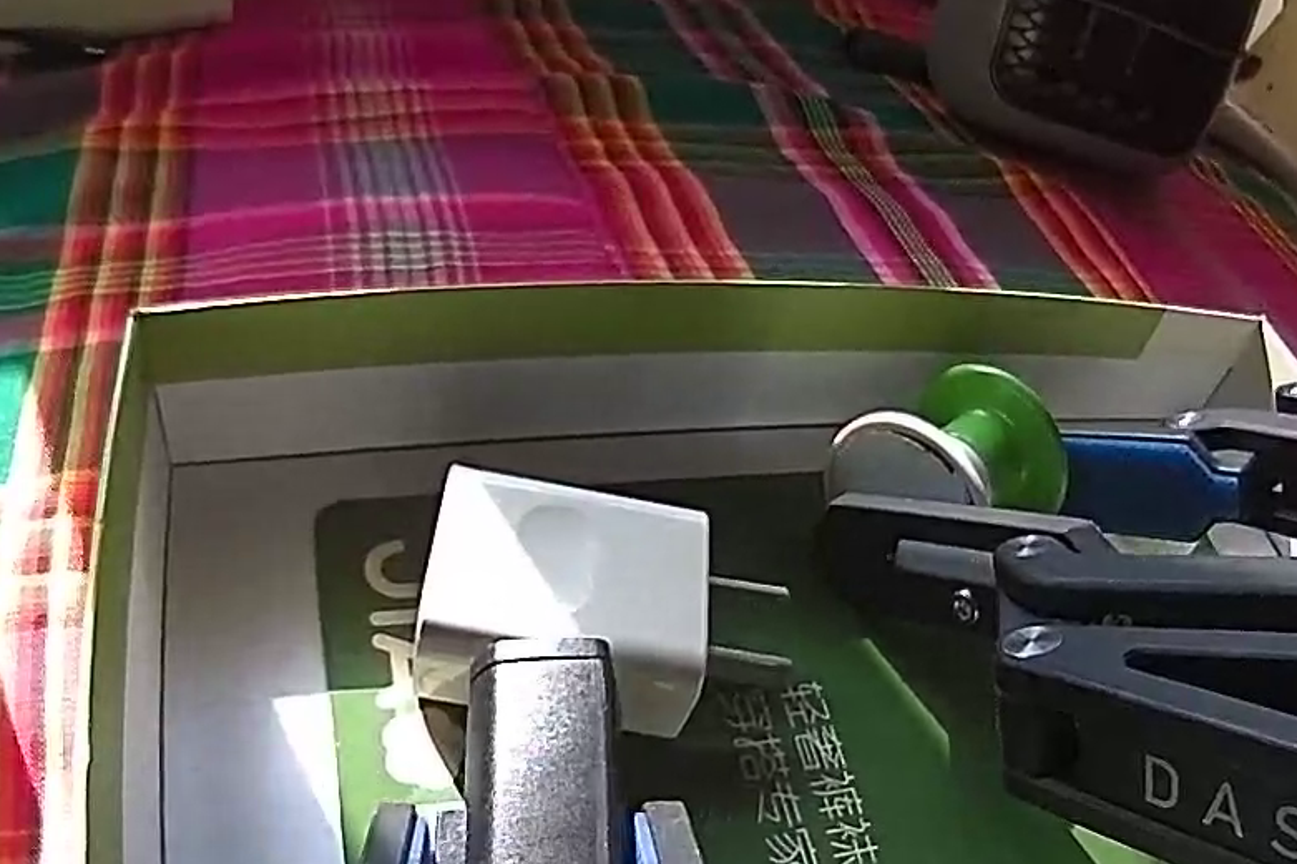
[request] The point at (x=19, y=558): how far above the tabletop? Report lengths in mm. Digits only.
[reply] 0
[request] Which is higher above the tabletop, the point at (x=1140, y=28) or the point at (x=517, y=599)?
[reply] point at (x=1140, y=28)
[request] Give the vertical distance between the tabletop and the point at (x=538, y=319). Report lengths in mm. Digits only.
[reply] 30
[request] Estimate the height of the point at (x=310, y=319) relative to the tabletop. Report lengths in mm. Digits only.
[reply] 32
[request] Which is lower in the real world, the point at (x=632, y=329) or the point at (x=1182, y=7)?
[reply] point at (x=632, y=329)
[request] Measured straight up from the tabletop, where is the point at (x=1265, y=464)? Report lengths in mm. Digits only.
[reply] 51
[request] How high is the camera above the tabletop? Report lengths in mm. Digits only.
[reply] 133
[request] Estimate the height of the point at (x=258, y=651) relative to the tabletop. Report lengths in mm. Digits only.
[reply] 0
